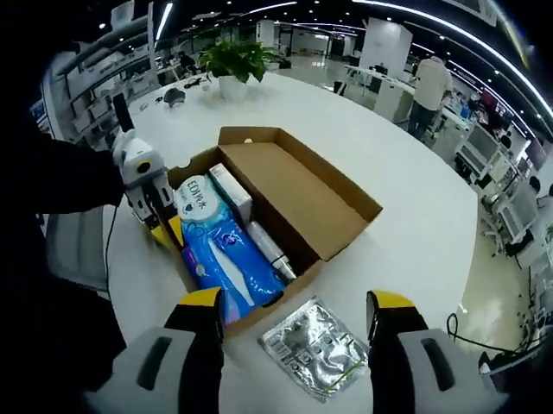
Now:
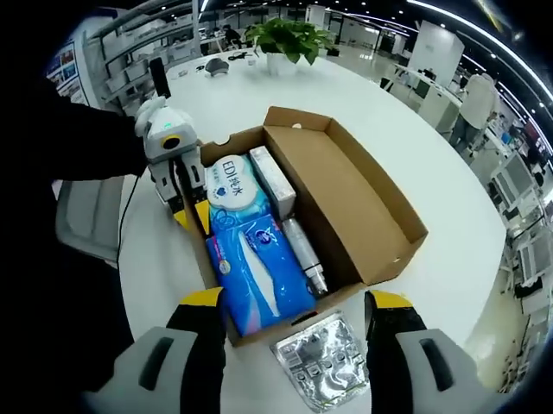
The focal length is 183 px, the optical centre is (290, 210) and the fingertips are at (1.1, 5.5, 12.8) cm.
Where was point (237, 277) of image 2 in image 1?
[212, 277]
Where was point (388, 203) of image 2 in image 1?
[340, 192]
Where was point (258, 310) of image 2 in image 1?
[235, 302]
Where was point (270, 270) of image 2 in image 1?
[239, 266]
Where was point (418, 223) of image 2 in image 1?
[372, 203]
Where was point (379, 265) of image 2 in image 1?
[336, 243]
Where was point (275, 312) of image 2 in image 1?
[250, 302]
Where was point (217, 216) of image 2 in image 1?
[188, 229]
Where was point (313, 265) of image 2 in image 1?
[278, 257]
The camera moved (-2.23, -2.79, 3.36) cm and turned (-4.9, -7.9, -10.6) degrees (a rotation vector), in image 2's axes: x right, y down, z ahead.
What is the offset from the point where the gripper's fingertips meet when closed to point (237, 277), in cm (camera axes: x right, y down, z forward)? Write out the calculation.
In image 1: (212, 277)
Lens distortion: large, but it has little effect on this depth
Without the rotation = (212, 277) rotated by (4.9, 7.9, 10.6) degrees = (233, 245)
Shift in y = 245 - 277 = -32 px
Pixels from centre = 245 - 210 = 35 px
Depth = (focal length * move down - pixels from centre * move ahead) / shift = (183 * (-2.79) - 35 * 3.36) / (-32) = (-510.57 - 117.6) / (-32) = -628.17 / (-32) = 19.6 cm
Right of the camera: about -6.3 cm
Down from the camera: about 7.8 cm
Offset = (right, down, depth) - fingertips = (-6.3, 7.8, 19.6) - (1.1, 5.5, 12.8) = (-7.4, 2.3, 6.8) cm
If I closed now, would that point be between the fingertips? no
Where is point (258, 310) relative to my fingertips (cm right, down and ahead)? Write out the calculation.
In image 1: (235, 302)
Lens distortion: large, but it has little effect on this depth
Without the rotation = (235, 302) rotated by (4.9, 7.9, 10.6) degrees = (250, 272)
Shift in y = 272 - 310 = -38 px
Pixels from centre = 272 - 210 = 62 px
Depth = (focal length * move down - pixels from centre * move ahead) / shift = (183 * (-2.79) - 62 * 3.36) / (-38) = (-510.57 - 208.32) / (-38) = -718.89 / (-38) = 18.9 cm
Right of the camera: about -3.7 cm
Down from the camera: about 11.7 cm
Offset = (right, down, depth) - fingertips = (-3.7, 11.7, 18.9) - (1.1, 5.5, 12.8) = (-4.8, 6.2, 6.1) cm
If I closed now, would that point be between the fingertips? no
